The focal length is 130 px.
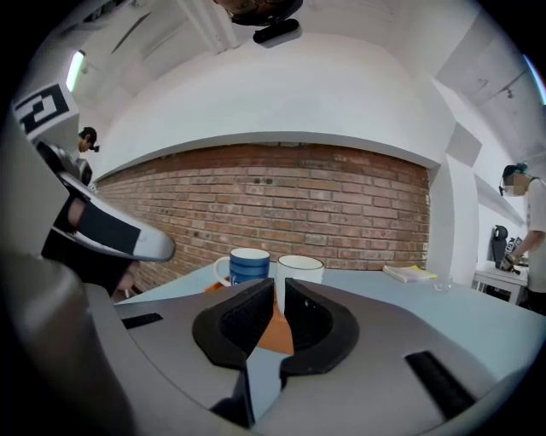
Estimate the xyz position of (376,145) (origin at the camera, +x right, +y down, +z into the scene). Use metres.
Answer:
(0.497, -0.371, 0.511)

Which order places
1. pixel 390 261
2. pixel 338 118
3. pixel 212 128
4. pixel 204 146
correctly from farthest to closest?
1. pixel 204 146
2. pixel 212 128
3. pixel 390 261
4. pixel 338 118

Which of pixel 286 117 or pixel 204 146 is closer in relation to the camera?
pixel 286 117

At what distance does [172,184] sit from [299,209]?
94.4cm

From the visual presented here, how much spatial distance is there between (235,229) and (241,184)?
0.856ft

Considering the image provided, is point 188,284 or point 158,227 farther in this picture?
point 158,227

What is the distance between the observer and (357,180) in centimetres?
62.1

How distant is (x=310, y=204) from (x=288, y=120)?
44.5cm

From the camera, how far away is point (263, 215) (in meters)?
0.685

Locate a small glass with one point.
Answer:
(441, 283)

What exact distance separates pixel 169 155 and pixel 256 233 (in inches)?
40.08

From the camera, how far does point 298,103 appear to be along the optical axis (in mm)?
551

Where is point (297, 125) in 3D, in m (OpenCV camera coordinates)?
(0.091, -0.450, 0.546)

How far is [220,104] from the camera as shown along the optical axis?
0.626m

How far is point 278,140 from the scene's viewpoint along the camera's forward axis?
63.4cm

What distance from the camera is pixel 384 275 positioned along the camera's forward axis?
50.7 centimetres

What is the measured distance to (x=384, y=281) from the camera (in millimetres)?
444

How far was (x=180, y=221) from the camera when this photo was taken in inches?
30.31
